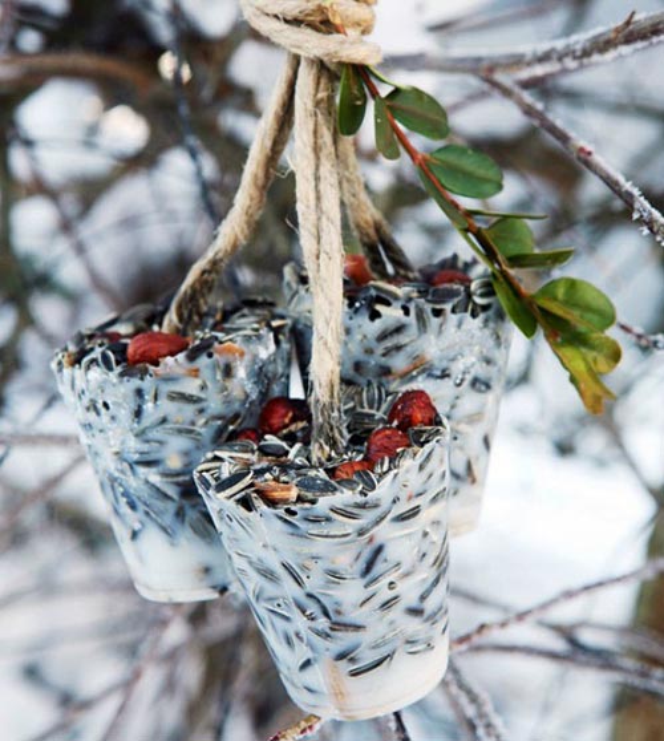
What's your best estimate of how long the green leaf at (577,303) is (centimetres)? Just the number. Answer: 2.2
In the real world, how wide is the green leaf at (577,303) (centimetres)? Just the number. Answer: 1.2
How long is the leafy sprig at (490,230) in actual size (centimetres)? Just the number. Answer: 11.9
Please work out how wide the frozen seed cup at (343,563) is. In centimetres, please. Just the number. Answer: 7.5
